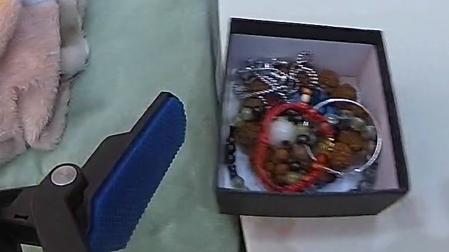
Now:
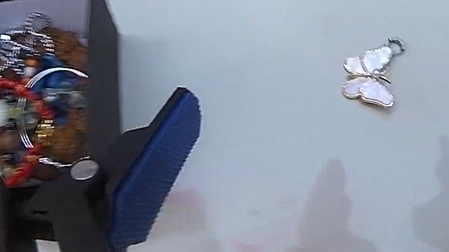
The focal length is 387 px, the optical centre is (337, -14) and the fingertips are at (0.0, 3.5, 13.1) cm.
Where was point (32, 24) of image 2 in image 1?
[301, 59]
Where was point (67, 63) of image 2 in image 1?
[338, 96]
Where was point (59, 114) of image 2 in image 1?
[336, 134]
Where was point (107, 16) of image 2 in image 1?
[385, 67]
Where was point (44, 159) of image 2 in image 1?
[329, 169]
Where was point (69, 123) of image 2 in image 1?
[345, 141]
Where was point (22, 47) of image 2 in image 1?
[286, 76]
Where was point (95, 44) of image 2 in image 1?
[388, 87]
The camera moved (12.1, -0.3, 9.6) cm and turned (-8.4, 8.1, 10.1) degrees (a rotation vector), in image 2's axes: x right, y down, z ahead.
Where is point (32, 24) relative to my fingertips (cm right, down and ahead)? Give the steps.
In image 1: (301, 59)
Lens distortion: too large to triangulate
Estimated depth: about 17.7 cm
Right of the camera: about -18.3 cm
Down from the camera: about 2.3 cm
From the fingertips = (right, down, depth) - fingertips = (-18.3, 2.3, 17.7) - (0.0, 3.5, 13.1) = (-18.3, -1.2, 4.6) cm
Is that point where the fingertips would close? no
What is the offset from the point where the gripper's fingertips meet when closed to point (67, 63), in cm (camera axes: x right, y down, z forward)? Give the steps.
In image 1: (338, 96)
Lens distortion: too large to triangulate
Estimated depth: about 17.1 cm
Right of the camera: about -14.8 cm
Down from the camera: about 4.2 cm
From the fingertips = (right, down, depth) - fingertips = (-14.8, 4.2, 17.1) - (0.0, 3.5, 13.1) = (-14.8, 0.7, 4.0) cm
Is that point where the fingertips would close? no
